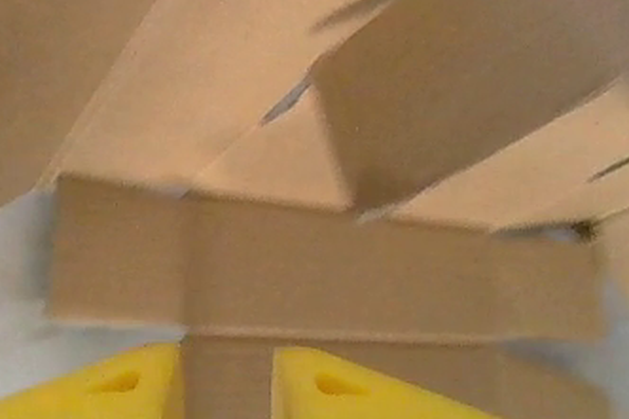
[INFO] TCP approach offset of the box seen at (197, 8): 0.076 m
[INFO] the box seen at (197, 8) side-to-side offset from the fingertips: 0.006 m left
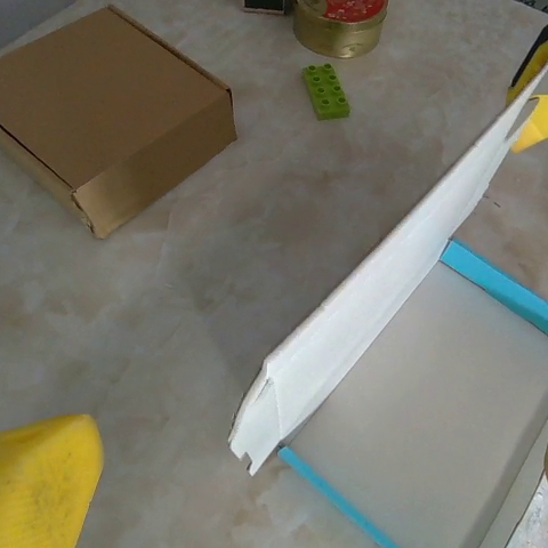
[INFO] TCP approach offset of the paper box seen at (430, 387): 0.180 m
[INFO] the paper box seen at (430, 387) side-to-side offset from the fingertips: 0.076 m right
